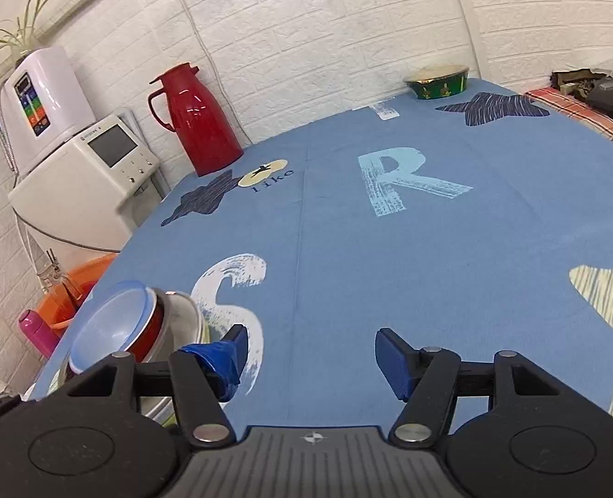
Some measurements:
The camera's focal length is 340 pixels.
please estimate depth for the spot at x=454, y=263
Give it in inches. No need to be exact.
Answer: 11in
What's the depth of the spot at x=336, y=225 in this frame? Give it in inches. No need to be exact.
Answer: 16in
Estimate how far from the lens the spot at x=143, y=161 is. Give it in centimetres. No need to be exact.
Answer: 87cm
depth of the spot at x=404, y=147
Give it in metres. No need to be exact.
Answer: 0.50m
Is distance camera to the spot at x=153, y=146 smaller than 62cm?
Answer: No
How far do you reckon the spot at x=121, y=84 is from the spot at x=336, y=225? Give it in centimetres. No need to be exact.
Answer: 85cm
